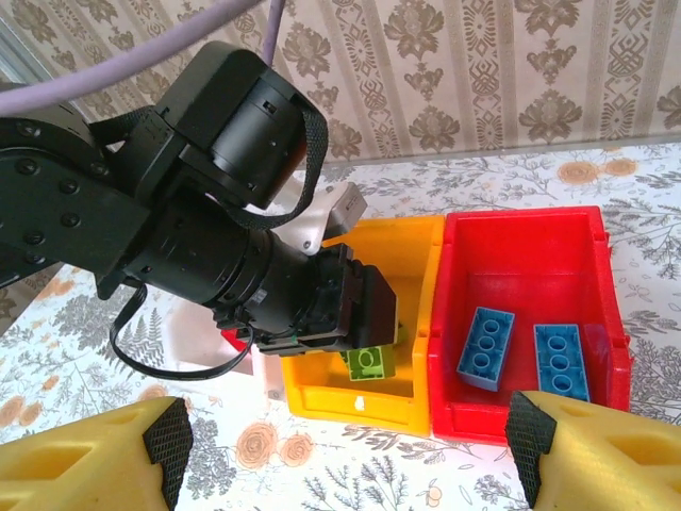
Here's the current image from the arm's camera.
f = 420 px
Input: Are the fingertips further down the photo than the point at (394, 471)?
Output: No.
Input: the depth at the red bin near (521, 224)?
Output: About 34.7cm from the camera.
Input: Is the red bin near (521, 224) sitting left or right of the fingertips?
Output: Should be right.
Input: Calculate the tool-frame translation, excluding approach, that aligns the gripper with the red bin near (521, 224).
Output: The gripper should go 15.0cm right and 5.1cm down.
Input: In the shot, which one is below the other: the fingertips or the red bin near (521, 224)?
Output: In the shot, the fingertips are below the red bin near (521, 224).
